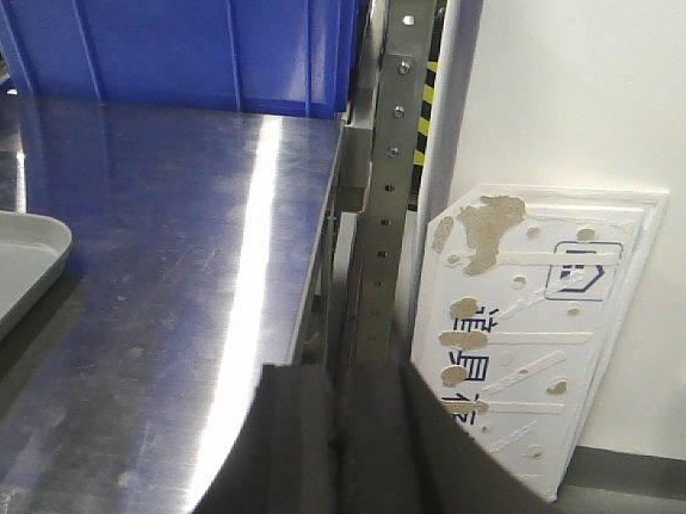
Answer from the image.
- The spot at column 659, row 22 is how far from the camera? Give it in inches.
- about 27.0 in
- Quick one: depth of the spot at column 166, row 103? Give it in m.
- about 0.563 m
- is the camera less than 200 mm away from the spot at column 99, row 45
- no
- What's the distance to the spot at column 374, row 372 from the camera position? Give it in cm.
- about 10.6 cm
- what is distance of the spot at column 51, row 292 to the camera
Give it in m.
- about 0.321 m
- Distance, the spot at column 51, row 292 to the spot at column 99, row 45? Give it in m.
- about 0.299 m
